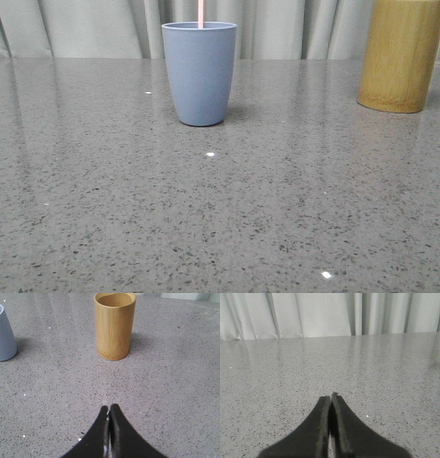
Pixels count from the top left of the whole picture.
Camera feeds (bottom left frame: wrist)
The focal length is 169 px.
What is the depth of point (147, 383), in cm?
34.6
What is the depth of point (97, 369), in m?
0.369
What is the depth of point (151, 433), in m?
0.275
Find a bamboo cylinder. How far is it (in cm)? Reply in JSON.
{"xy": [114, 325], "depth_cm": 32.4}
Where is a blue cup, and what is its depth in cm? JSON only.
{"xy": [6, 334], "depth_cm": 34.7}
